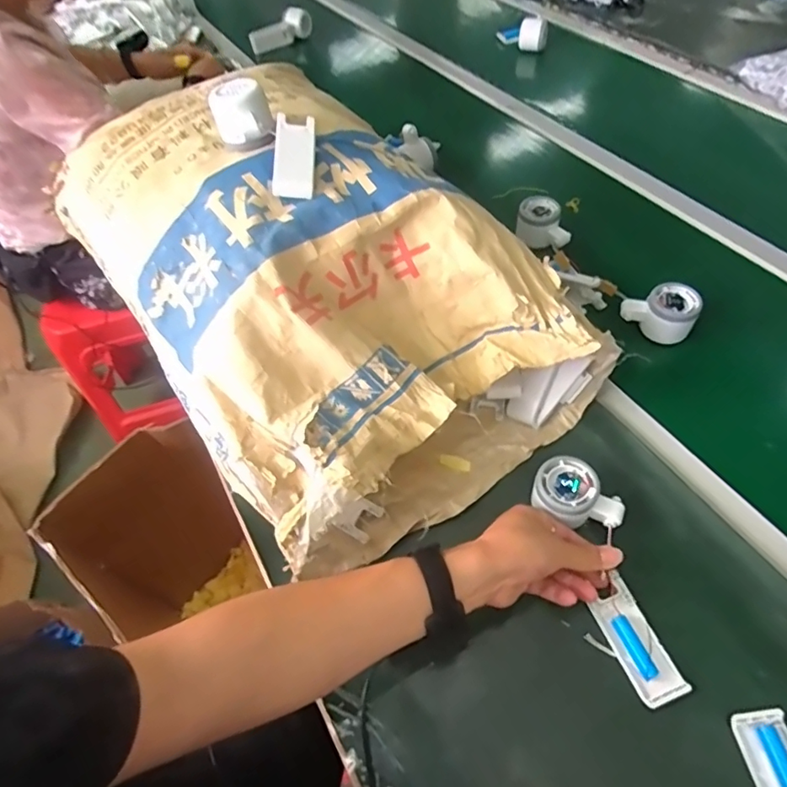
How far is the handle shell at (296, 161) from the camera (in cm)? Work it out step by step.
Edges: (308, 116), (302, 199)
Real span ≈ 8.3 cm
Span in the image = √((308 − 302)² + (199 − 116)²) = 83 px
Focal length ≈ 520 px
Depth = focal length × real span / span in the image = 520 × 8.3 / 83 = 52.0 cm
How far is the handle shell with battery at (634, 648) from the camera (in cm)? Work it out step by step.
Edges: (609, 572), (686, 694)
Real span ≈ 12.4 cm
Span in the image = √((686 − 609)² + (694 − 572)²) = 144 px
Depth = focal length × real span / span in the image = 520 × 12.4 / 144 = 44.8 cm
